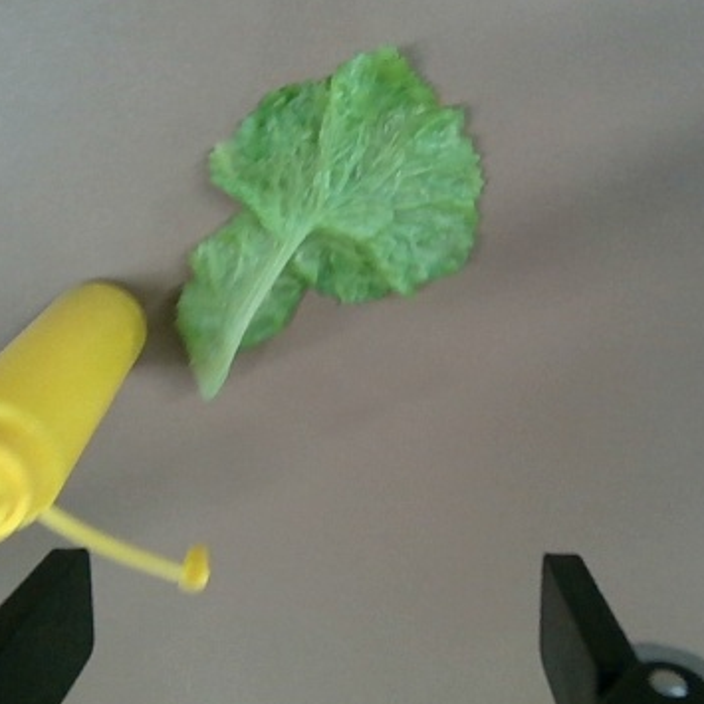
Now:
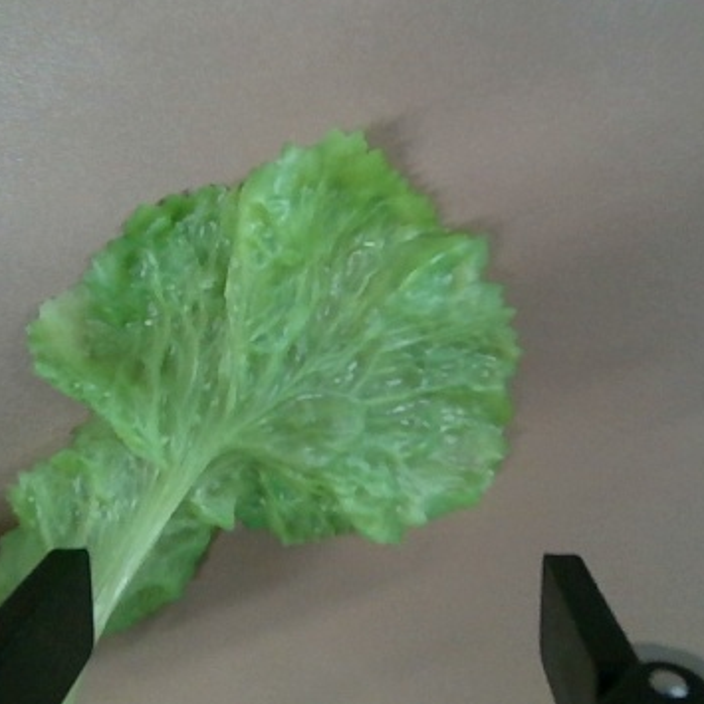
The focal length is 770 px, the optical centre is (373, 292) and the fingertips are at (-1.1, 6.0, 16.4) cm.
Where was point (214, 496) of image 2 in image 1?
[306, 260]
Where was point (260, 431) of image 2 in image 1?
[336, 216]
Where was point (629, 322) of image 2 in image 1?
[547, 167]
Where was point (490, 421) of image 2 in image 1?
[465, 225]
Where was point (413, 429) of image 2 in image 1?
[420, 224]
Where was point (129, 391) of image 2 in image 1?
[263, 194]
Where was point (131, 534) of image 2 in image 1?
[262, 276]
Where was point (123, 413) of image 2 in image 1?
[261, 204]
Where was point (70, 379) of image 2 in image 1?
[231, 185]
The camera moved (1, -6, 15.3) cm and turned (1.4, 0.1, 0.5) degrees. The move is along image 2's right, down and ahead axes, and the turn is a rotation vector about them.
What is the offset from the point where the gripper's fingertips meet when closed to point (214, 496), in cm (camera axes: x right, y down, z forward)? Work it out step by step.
In image 1: (306, 260)
Lens distortion: small
Corrected for the turn = (306, 260) rotated by (-1.4, -0.1, -0.5) degrees = (304, 279)
Shift in y = 279 - 496 = -217 px
Pixels from centre = 279 - 292 = -13 px
Depth = (focal length * move down - pixels from centre * move ahead) / shift = (770 * (-6) - (-13) * 15.3) / (-217) = (-4620 - (-198.9)) / (-217) = -4421.1 / (-217) = 20.4 cm
Right of the camera = (x - centre x) * depth / focal length = (214 - 373) * 20.4 / 770 = -4.2 cm
Down from the camera = (y - centre y) * depth / focal length = (496 - 292) * 20.4 / 770 = 5.4 cm
From the fingertips = (right, down, depth) - fingertips = (-4.2, 5.4, 20.4) - (-1.1, 6.0, 16.4) = (-3.1, -0.6, 4.0) cm
Would closing now pinch that exact spot? no
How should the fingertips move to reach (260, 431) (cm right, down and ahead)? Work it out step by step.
In image 1: (336, 216)
Lens distortion: small
Corrected for the turn = (336, 216) rotated by (-1.4, -0.1, -0.5) degrees = (334, 235)
Shift in y = 235 - 431 = -196 px
Pixels from centre = 235 - 292 = -57 px
Depth = (focal length * move down - pixels from centre * move ahead) / shift = (770 * (-6) - (-57) * 15.3) / (-196) = (-4620 - (-872.1)) / (-196) = -3747.9 / (-196) = 19.1 cm
Right of the camera = (x - centre x) * depth / focal length = (260 - 373) * 19.1 / 770 = -2.8 cm
Down from the camera = (y - centre y) * depth / focal length = (431 - 292) * 19.1 / 770 = 3.4 cm
From the fingertips = (right, down, depth) - fingertips = (-2.8, 3.4, 19.1) - (-1.1, 6.0, 16.4) = (-1.7, -2.6, 2.7) cm
Would closing now pinch that exact spot? no
